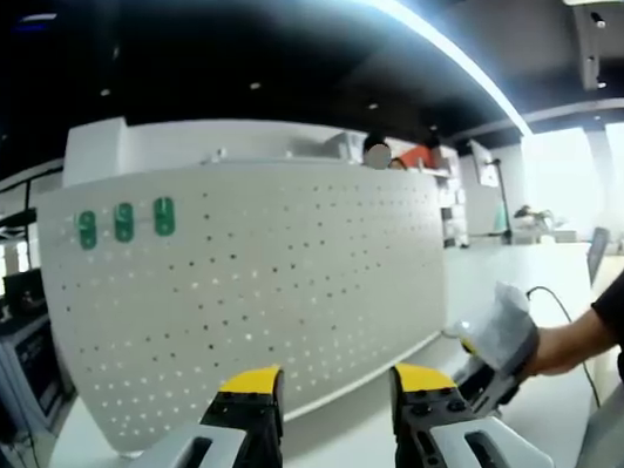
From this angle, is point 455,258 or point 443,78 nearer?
point 455,258

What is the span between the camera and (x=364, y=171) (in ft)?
1.32

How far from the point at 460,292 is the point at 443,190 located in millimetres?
3993

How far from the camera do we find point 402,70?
236.9cm

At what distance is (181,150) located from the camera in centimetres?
232.7

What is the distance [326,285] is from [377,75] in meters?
2.93

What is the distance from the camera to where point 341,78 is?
2.41 meters

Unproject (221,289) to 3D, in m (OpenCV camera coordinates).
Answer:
(-0.110, 0.064, 0.280)

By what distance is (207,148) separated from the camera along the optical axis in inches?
96.47

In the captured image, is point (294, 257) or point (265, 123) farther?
point (265, 123)

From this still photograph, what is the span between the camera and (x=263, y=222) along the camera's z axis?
1.026 ft

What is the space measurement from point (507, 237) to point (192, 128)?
3238 millimetres

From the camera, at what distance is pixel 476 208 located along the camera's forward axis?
14.016 ft

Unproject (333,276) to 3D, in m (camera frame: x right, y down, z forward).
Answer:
(0.031, 0.061, 0.359)

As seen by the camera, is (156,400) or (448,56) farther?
(448,56)

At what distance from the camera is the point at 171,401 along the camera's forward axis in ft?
0.75

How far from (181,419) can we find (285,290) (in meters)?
0.24
